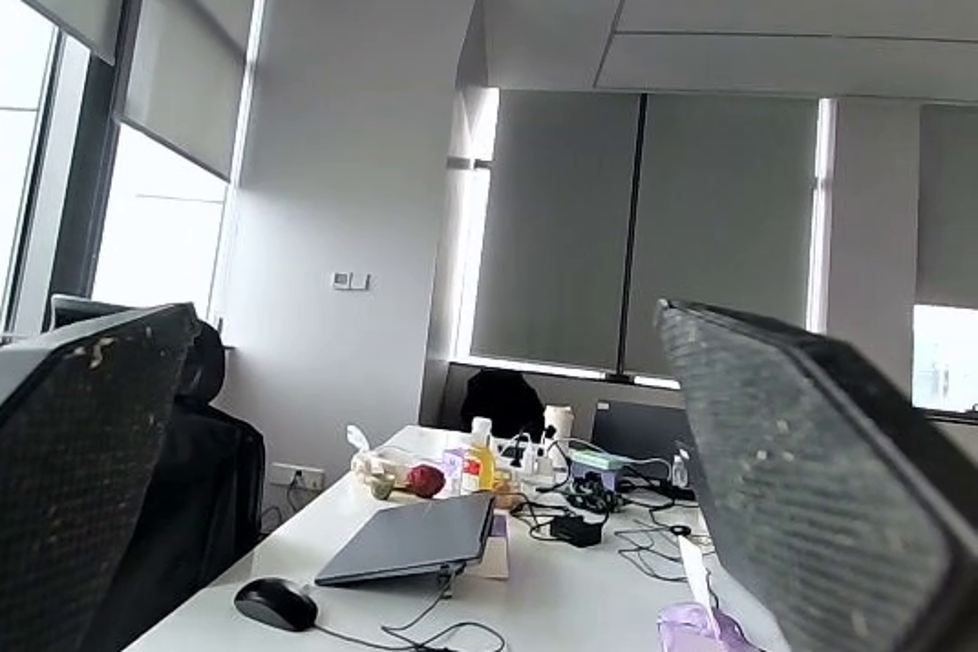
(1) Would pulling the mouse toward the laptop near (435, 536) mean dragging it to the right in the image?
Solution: yes
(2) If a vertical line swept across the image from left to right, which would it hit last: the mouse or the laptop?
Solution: the laptop
